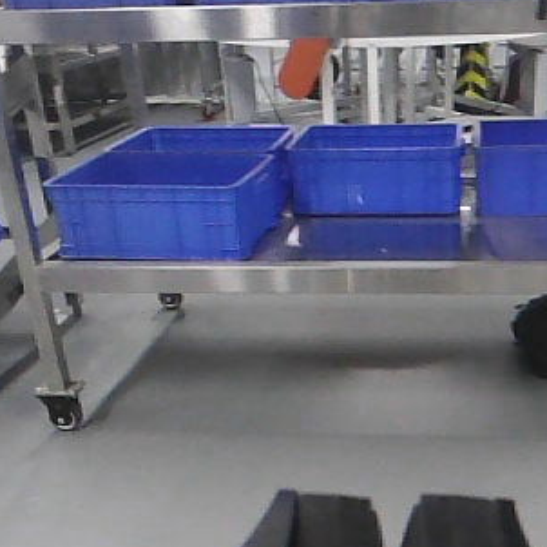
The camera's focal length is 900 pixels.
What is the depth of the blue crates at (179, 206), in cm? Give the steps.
Real size ≈ 47.8 cm
Edges: (53, 204), (279, 209)
Size in the image = √((279 - 53)² + (209 - 204)²) = 226 px
Distance = focal length · real size / size in the image = 900 · 47.8 / 226 = 190.4 cm
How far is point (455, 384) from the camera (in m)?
2.128
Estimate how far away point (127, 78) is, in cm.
239.1
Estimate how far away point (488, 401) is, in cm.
204.9
